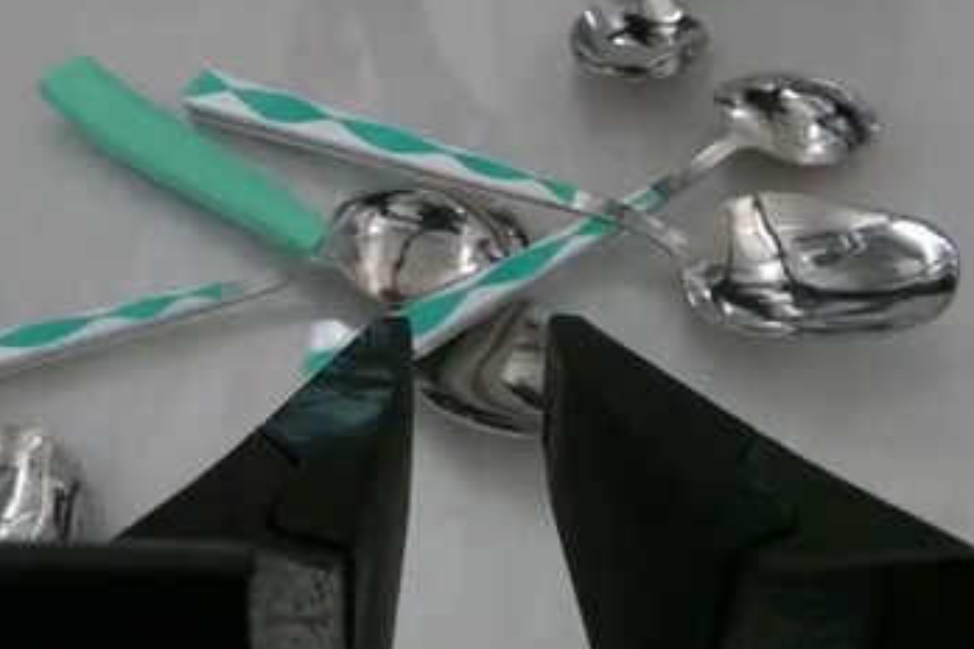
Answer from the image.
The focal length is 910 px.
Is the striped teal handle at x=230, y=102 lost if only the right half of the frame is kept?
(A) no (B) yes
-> B
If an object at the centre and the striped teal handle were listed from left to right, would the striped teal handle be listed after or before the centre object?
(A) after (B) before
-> B
